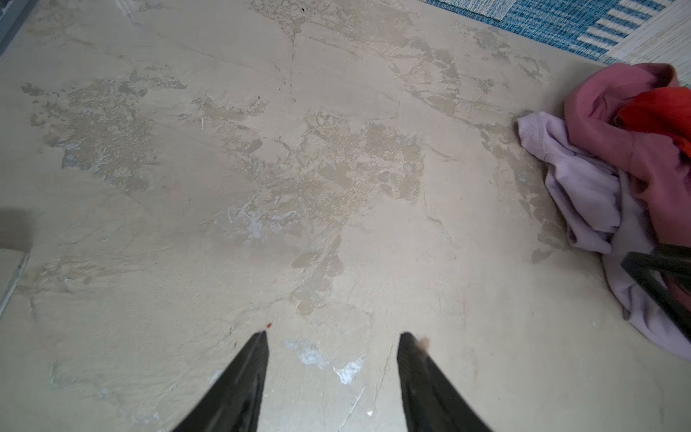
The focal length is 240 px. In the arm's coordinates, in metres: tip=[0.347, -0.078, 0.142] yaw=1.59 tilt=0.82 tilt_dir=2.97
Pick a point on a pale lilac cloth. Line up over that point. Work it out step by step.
Pale lilac cloth: pixel (608, 221)
Where the gripper would land: (302, 322)
Error right in the picture ≈ 0.343 m
Error up in the picture ≈ 0.093 m
Picture right, in the arm's axes = (cos(yaw), sin(yaw)) = (cos(1.59), sin(1.59)) = (-0.019, 1.000)
Picture up, in the arm's axes = (-sin(yaw), cos(yaw)) = (-1.000, -0.019)
Move = error right × picture right + error up × picture up = 0.343 × (-0.019, 1.000) + 0.093 × (-1.000, -0.019) = (-0.100, 0.341) m
Goal = tip + move = (0.347, -0.078) + (-0.100, 0.341) = (0.247, 0.263) m
Length of the move = √((-0.100)² + 0.341²) = 0.355 m
Lined up to begin with (within 0.02 m)? 0.355 ≥ 0.02, so no
